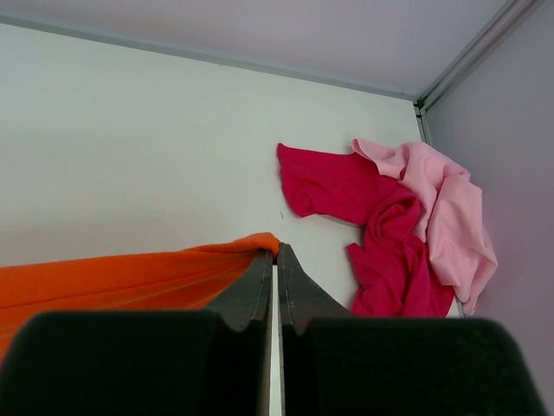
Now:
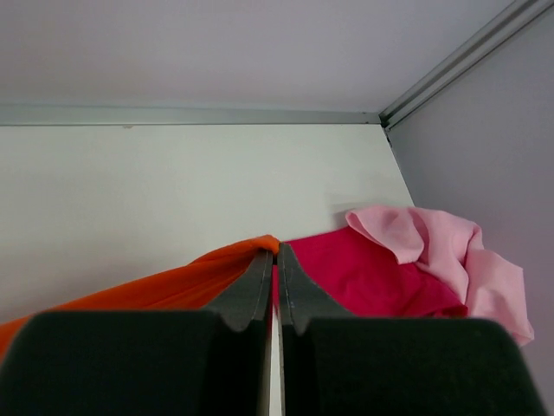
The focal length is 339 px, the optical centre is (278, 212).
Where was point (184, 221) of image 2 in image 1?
[237, 118]
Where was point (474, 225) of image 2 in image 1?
[465, 170]
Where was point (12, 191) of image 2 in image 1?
[152, 81]
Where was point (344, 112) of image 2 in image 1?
[381, 88]
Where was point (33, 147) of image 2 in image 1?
[167, 64]
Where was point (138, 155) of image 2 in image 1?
[220, 79]
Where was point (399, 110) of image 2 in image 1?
[433, 91]
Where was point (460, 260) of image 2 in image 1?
[435, 185]
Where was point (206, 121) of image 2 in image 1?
[268, 72]
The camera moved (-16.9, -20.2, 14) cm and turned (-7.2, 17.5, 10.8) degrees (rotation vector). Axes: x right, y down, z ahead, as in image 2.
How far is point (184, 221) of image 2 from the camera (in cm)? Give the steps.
Same point in image 1: (237, 118)
Lens distortion: small
With the camera's turn undone = (237, 118) rotated by (7.2, -17.5, -10.8) degrees = (95, 79)
Disparity in y = 79 - 221 = -142 px
Pixels from centre = 79 - 212 = -133 px
Depth = (focal length * move down - pixels from centre * move ahead) / disparity = (339 * (-20.2) - (-133) * 14) / (-142) = (-6847.8 - (-1862)) / (-142) = -4985.8 / (-142) = 35.1 cm
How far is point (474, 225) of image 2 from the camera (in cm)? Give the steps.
Same point in image 1: (465, 170)
Lens distortion: small
With the camera's turn undone = (465, 170) rotated by (7.2, -17.5, -10.8) degrees = (336, 110)
Disparity in x = 336 - 474 = -138 px
Pixels from centre = 336 - 278 = 58 px
Depth = (focal length * move right - pixels from centre * move ahead) / disparity = (339 * (-16.9) - 58 * 14) / (-138) = (-5729.1 - 812) / (-138) = -6541.1 / (-138) = 47.4 cm
